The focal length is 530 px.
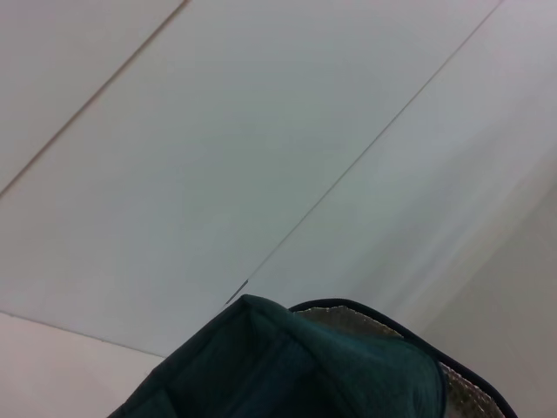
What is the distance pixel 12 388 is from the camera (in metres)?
0.385

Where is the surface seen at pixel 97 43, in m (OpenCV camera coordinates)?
(-0.122, -0.116, 0.372)

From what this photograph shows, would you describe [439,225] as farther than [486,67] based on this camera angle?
Yes

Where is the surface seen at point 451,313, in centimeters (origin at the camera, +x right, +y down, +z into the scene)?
(50.3, 28.7, 150.9)

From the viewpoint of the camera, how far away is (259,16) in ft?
1.477

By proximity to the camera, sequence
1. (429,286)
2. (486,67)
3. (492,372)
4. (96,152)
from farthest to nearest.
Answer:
(492,372) → (429,286) → (486,67) → (96,152)

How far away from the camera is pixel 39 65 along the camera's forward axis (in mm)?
355

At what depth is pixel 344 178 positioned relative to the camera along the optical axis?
27.59 inches

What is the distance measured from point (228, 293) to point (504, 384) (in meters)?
1.059

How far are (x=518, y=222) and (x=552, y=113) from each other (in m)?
0.442

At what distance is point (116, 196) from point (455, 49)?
0.486 metres

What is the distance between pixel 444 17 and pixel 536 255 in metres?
1.071

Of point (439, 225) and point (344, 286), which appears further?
point (439, 225)

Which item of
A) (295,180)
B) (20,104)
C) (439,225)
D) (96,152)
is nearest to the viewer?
(20,104)

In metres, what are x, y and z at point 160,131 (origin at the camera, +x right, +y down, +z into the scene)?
(-0.096, -0.068, 0.452)

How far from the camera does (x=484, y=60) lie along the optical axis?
77.0 centimetres

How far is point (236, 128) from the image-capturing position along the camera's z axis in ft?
1.672

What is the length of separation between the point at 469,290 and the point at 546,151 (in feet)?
1.503

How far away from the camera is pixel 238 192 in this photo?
1.866 ft

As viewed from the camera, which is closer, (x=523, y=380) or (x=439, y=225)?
(x=439, y=225)

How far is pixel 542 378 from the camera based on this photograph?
4.583 feet

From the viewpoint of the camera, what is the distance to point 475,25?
698mm

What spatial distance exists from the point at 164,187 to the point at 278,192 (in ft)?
0.541
